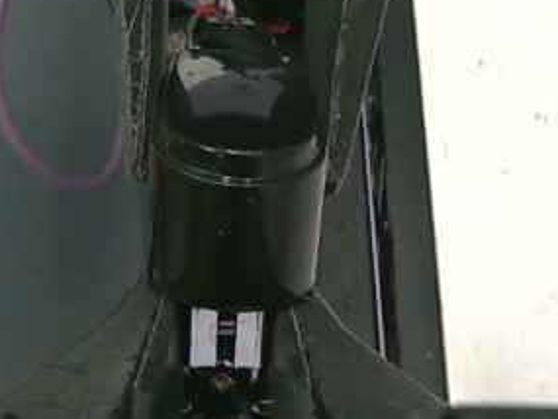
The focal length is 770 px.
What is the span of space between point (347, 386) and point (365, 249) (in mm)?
365

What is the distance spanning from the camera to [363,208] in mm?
461

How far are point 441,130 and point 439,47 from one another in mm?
57

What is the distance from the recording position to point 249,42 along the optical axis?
0.409ft

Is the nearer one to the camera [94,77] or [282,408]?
[282,408]

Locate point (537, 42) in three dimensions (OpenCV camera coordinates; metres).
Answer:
(0.154, -0.100, 0.463)

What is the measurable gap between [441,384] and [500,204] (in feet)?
0.343

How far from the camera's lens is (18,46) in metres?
0.588

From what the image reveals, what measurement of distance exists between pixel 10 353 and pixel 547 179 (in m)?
0.346

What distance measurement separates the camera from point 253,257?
0.393 feet

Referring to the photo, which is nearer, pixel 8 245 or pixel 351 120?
pixel 351 120

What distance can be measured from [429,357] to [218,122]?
0.331 meters

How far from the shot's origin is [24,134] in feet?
1.821

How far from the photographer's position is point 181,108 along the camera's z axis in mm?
116

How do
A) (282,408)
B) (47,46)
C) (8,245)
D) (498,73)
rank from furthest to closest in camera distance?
(47,46) → (8,245) → (498,73) → (282,408)

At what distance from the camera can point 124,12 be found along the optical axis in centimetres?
12.6

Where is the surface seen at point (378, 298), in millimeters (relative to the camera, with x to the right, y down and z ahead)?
(56, 50, 440)

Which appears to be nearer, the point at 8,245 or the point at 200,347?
the point at 200,347

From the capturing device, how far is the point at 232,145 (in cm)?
11.4

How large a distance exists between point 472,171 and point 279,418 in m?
0.355

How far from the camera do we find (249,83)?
4.65 inches

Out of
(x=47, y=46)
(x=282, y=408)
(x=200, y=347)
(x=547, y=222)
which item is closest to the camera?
(x=282, y=408)

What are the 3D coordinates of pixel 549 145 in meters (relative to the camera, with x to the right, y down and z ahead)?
(0.151, -0.036, 0.439)
